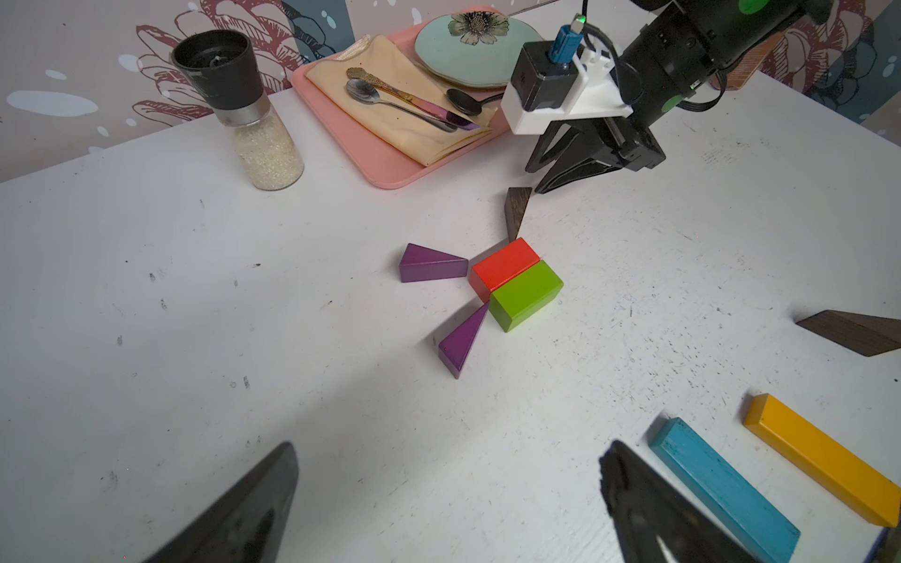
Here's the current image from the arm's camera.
Are my fingertips within 0.7 m of the pink tray near (389, 169)?
=> yep
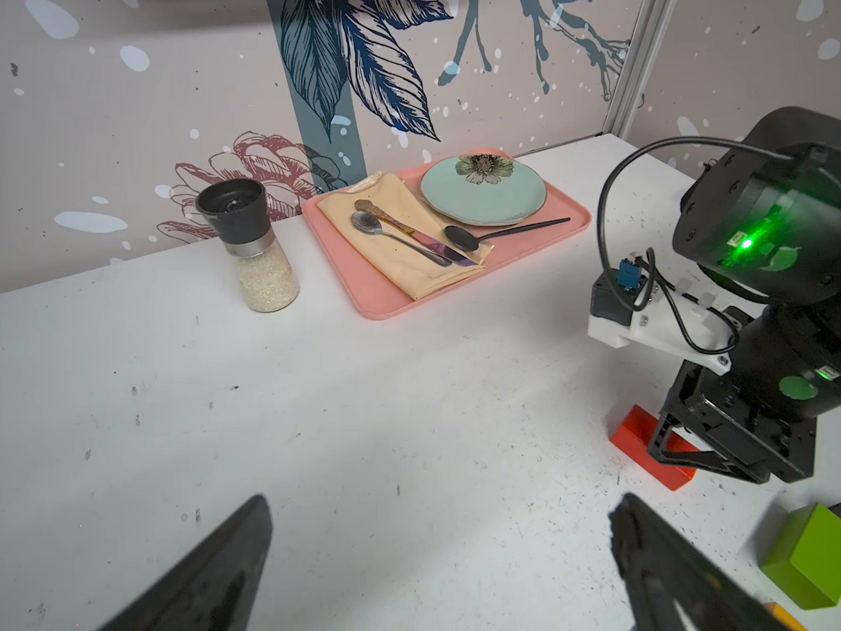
Are my fingertips within 0.52 m of the green brick near (812, 557)?
=> yep
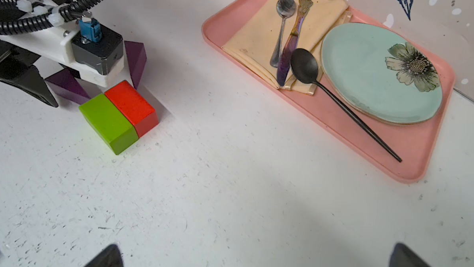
Are my fingertips within 0.24 m of the teal plate near (371, 62)?
=> nope
